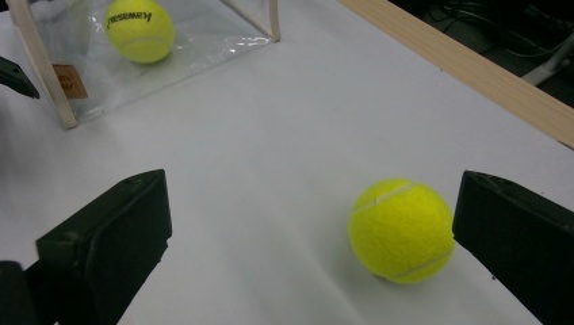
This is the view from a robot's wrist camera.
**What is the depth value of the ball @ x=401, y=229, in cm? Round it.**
approx. 17 centimeters

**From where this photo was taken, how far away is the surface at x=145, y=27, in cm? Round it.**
approx. 29 centimeters

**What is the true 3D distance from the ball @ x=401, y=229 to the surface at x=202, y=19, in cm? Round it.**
approx. 36 centimeters

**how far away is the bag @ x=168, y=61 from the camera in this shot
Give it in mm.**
approx. 336 millimeters

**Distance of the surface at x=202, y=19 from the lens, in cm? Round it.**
approx. 38 centimeters

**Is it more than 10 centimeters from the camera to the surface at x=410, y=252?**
yep

